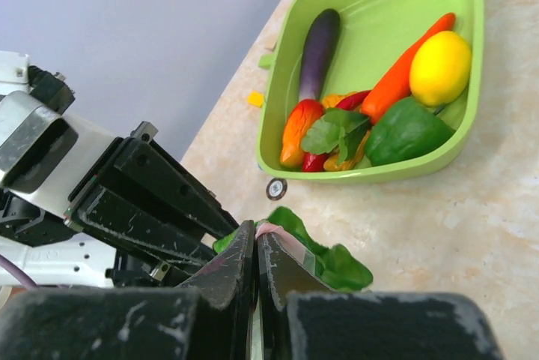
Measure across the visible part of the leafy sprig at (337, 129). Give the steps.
True size ≈ 6.2 cm
Edge pixels: (325, 153), (348, 110)
Size in pixels = √((348 − 325)² + (153 − 110)²) = 49 px
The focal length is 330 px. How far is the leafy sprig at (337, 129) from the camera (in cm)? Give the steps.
Distance = focal length × true size ÷ size in pixels = 330 × 6.2 ÷ 49 = 41.8 cm
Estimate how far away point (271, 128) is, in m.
0.489
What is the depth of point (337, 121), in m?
0.410
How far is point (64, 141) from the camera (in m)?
0.172
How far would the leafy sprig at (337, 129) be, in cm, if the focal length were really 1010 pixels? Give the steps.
Distance = focal length × true size ÷ size in pixels = 1010 × 6.2 ÷ 49 = 127.8 cm
